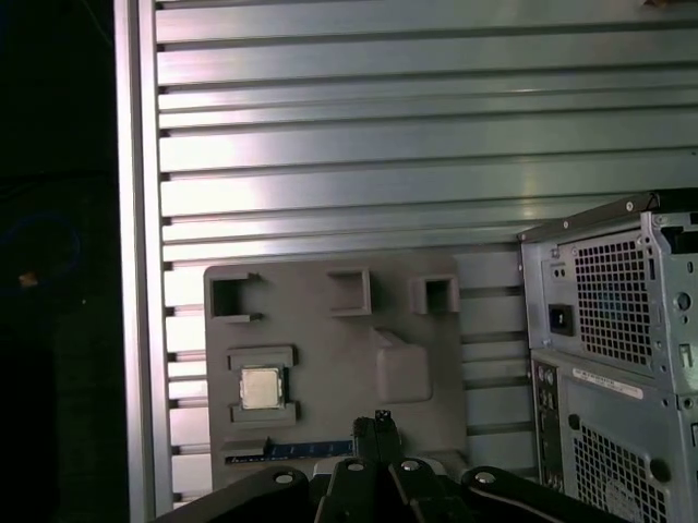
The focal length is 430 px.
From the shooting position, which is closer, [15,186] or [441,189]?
[441,189]

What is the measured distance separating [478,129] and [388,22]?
0.423ft

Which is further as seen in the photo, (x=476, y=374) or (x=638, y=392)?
(x=476, y=374)

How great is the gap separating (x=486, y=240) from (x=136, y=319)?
0.317 meters

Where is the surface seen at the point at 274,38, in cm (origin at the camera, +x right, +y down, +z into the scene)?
(-6.9, -20.9, 39.2)

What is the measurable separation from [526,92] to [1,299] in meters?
1.418

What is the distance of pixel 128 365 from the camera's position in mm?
373

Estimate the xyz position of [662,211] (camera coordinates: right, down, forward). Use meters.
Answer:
(0.159, -0.028, 0.216)

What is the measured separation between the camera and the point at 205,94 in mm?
389

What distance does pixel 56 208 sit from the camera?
1.219m

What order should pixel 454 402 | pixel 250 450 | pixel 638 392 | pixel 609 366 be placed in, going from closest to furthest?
pixel 638 392
pixel 609 366
pixel 250 450
pixel 454 402

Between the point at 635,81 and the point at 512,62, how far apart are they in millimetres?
117

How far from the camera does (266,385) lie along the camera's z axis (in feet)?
1.163

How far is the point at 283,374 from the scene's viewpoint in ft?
1.173

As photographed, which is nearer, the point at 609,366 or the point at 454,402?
the point at 609,366

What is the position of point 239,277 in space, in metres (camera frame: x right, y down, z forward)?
(-0.085, 0.008, 0.335)

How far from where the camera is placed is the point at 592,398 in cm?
28.2

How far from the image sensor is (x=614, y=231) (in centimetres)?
26.9

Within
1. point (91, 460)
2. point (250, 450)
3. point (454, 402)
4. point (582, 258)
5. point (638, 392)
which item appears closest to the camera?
point (638, 392)

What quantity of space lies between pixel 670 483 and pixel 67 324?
4.511 feet

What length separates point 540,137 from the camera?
39.2cm

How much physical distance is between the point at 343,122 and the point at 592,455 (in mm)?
324

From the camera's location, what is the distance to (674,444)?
0.692ft
